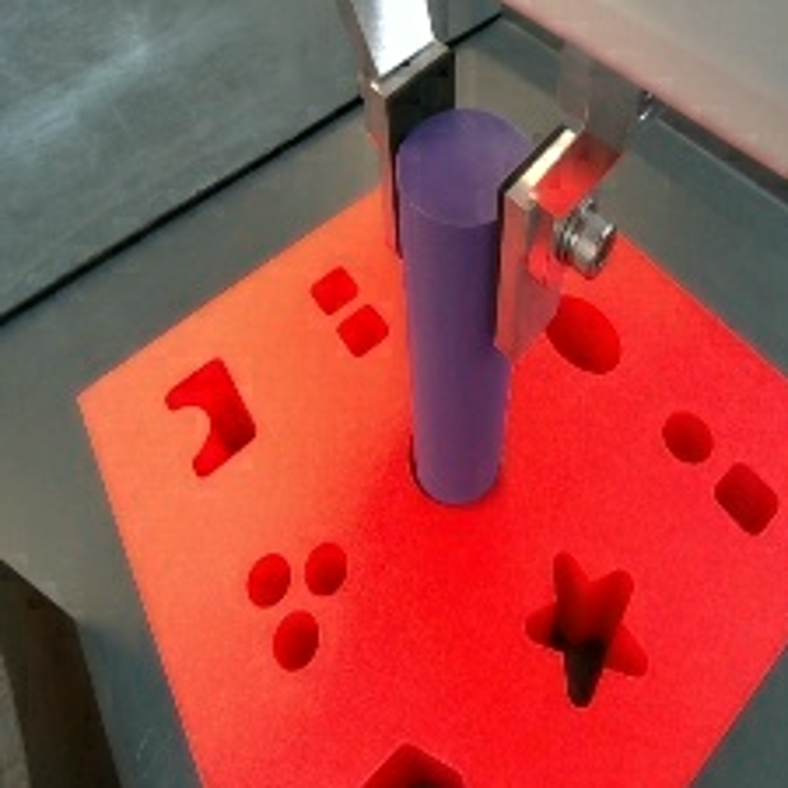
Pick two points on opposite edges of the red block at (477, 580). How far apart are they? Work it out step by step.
Actual span ≈ 23.1 cm
Opposite edges: (184, 327), (698, 771)
Span in the image = √((698 - 184)² + (771 - 327)²) = 679 px
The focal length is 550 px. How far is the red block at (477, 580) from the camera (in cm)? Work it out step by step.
Distance from the camera = focal length · actual span / span in the image = 550 · 23.1 / 679 = 18.7 cm
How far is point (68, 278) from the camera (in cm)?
35.4
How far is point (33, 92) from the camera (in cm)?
34.5
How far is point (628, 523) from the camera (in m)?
0.188
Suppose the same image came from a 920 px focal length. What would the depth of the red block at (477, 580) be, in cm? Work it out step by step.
Distance from the camera = focal length · actual span / span in the image = 920 · 23.1 / 679 = 31.3 cm
